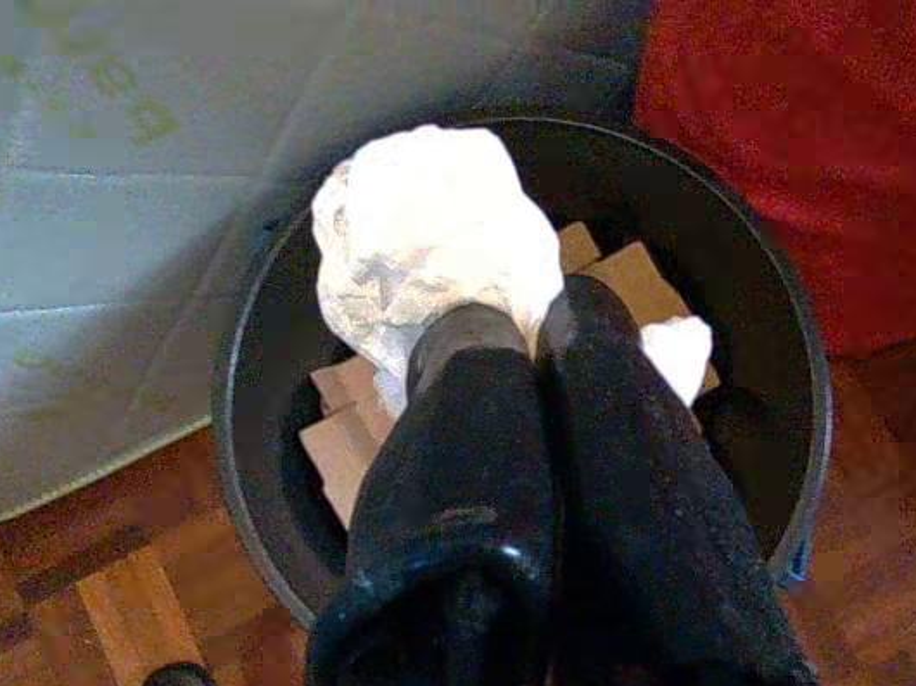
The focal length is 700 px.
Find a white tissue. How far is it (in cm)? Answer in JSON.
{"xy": [429, 225], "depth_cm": 9.1}
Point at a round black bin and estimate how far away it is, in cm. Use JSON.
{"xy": [612, 180], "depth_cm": 36.5}
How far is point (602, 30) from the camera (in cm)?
36.3
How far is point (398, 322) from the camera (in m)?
0.092
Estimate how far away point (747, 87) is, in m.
0.281
